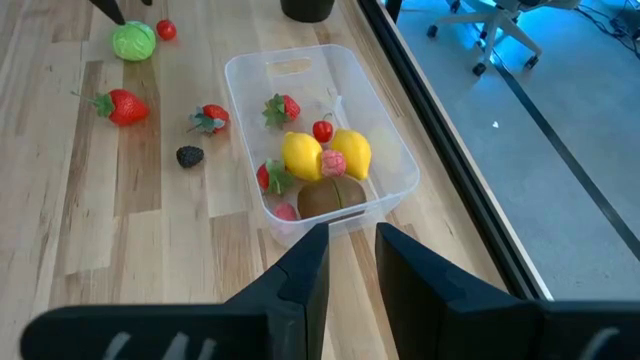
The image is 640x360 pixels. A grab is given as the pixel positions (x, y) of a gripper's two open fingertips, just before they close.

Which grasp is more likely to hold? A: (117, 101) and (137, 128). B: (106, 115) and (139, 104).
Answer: A

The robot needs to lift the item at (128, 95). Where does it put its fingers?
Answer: [[116, 142], [137, 91]]

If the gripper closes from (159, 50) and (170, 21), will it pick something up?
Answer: No

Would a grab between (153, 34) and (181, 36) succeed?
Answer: Yes

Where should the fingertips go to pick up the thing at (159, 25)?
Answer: [[148, 33], [186, 36]]

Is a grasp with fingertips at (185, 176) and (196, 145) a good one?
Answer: Yes

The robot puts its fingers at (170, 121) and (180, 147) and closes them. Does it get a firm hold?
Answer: No

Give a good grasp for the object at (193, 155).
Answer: [[182, 139], [203, 180]]

